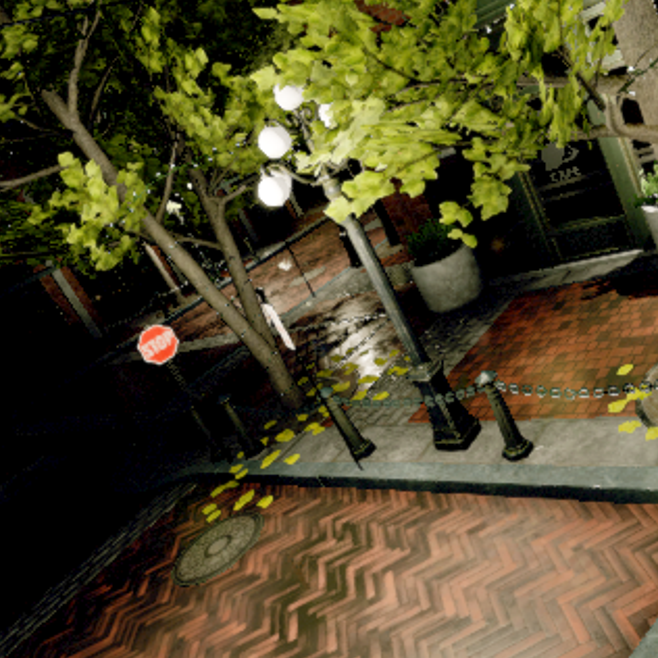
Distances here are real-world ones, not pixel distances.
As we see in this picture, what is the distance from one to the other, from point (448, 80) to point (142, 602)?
19.6 ft

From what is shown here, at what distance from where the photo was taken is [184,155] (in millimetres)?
8222

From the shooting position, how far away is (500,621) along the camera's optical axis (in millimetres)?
4478

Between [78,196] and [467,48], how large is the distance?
4887mm

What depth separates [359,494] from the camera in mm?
6902

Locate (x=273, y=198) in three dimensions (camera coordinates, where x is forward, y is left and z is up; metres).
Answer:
(5.31, 0.39, 1.03)

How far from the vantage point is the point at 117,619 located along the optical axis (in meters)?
7.16

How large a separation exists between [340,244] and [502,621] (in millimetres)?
16695

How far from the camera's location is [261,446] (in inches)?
345

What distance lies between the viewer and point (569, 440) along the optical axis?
5598 millimetres

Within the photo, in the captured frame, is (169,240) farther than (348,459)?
Yes

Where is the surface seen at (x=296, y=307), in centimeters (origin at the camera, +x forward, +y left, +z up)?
(1501, 60, 52)

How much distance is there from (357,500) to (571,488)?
2.41m

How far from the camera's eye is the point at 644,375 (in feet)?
19.4

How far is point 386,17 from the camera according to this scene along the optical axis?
903 cm

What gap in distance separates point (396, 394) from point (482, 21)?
479 centimetres

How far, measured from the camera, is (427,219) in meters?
9.80

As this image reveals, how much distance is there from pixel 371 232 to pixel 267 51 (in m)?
8.17

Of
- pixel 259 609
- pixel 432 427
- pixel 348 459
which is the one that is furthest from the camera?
pixel 348 459

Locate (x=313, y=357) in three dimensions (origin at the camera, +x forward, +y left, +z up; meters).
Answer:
(11.26, 0.18, -0.44)

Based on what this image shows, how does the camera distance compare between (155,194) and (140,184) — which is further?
(155,194)

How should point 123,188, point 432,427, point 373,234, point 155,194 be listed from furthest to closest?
point 373,234, point 155,194, point 123,188, point 432,427
